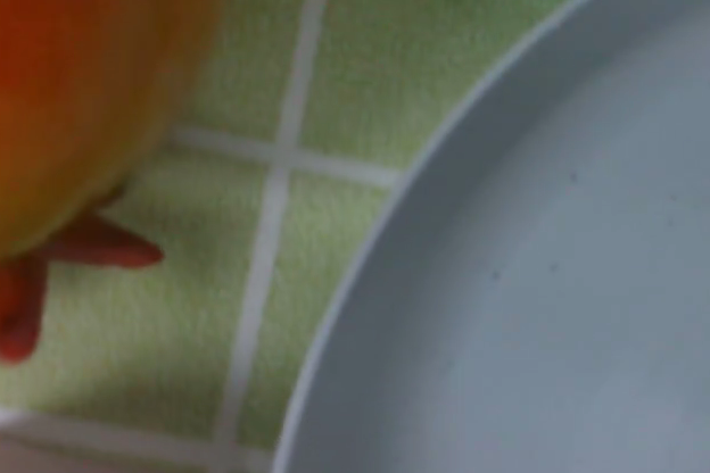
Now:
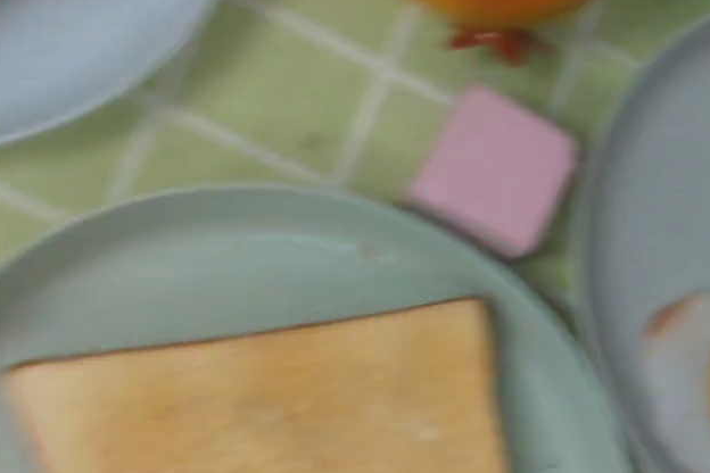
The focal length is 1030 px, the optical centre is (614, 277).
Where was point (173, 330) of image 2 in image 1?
out of view
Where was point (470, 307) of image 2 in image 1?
out of view
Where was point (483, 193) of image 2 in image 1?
out of view
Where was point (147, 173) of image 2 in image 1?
out of view
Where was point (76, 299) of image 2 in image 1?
out of view
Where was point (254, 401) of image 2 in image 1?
out of view
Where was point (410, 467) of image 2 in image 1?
out of view
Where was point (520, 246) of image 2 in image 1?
out of view
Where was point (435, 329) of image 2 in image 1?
out of view
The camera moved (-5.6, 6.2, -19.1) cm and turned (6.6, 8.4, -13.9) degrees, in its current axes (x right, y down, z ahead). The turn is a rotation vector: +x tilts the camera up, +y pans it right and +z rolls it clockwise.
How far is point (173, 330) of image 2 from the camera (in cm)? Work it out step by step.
In image 1: out of view, so can't triangulate
Depth by eye: about 27.0 cm
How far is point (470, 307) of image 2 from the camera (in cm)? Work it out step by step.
In image 1: out of view, so can't triangulate
Depth by eye: about 27.8 cm
